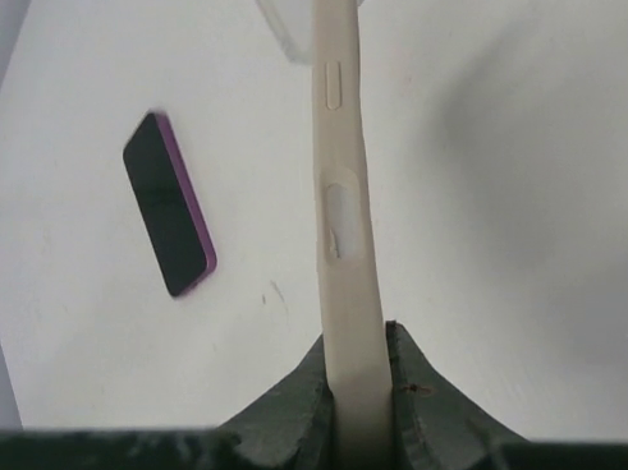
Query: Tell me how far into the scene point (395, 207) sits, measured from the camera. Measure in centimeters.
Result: Maybe 30.4 centimeters.
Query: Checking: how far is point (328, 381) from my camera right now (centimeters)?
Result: Roughly 9.9 centimeters.
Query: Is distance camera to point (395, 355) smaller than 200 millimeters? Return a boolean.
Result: true
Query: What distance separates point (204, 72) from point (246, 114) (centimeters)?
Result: They're about 6.1 centimeters apart.
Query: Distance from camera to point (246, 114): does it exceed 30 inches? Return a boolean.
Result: false
